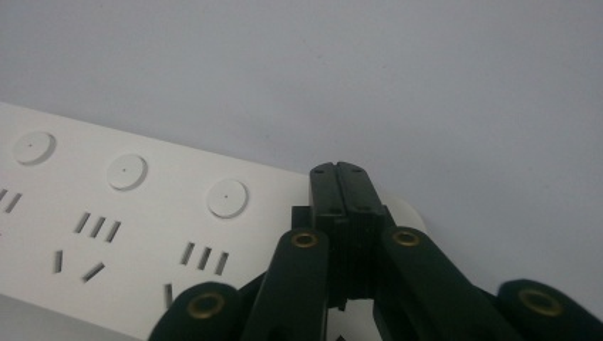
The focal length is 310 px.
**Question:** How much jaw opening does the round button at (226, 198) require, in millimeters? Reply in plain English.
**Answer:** The real width of the round button at (226, 198) is roughly 14 millimeters.

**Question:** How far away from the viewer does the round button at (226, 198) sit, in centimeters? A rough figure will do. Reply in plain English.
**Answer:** The distance between the lens and the round button at (226, 198) is 11 centimeters.

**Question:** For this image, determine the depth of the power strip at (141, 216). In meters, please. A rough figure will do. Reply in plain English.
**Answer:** The power strip at (141, 216) sits 0.11 meters from the camera.

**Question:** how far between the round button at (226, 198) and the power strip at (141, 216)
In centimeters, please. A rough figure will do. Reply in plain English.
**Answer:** Between the round button at (226, 198) and the power strip at (141, 216), the distance is 3 centimeters.

